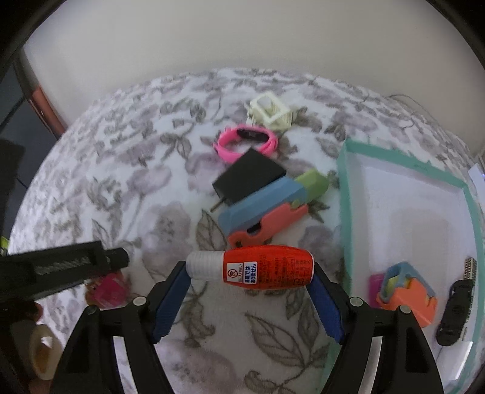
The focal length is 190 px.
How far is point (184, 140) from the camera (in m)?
0.221
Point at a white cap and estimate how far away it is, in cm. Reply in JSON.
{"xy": [205, 265], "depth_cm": 10.4}
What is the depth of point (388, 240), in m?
0.134
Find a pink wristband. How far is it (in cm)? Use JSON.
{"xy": [245, 140], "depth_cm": 20.7}
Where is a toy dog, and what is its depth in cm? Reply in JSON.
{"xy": [109, 289], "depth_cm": 11.3}
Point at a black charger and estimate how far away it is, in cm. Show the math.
Position in the image: (249, 178)
Opposite edges: (215, 191), (272, 159)
Size in pixels = sqrt((272 - 215)**2 + (191 - 159)**2) = 65 px
Real size ~ 5.4 cm
Distance = focal length * real size / size in pixels = 190 * 5.4 / 65 = 15.8 cm
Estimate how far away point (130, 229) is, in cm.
17.0
